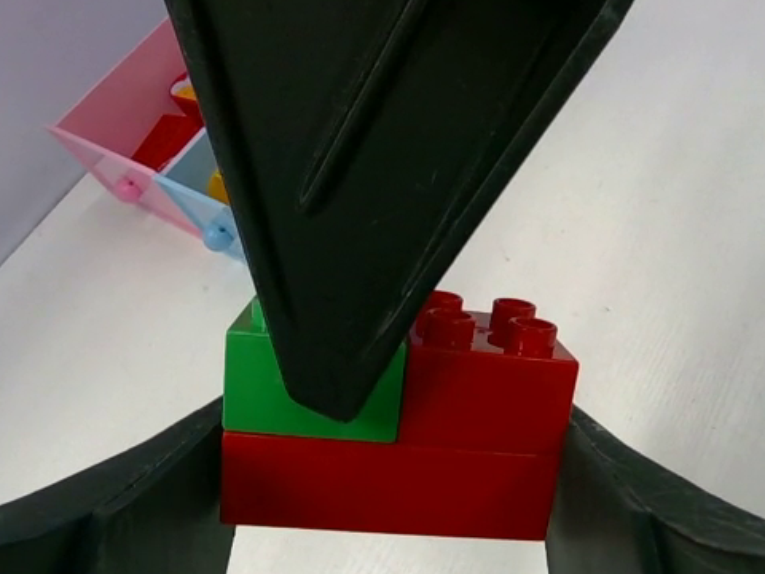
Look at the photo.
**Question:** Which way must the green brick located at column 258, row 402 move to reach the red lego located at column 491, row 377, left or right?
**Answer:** right

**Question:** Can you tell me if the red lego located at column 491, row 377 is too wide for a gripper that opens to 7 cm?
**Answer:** no

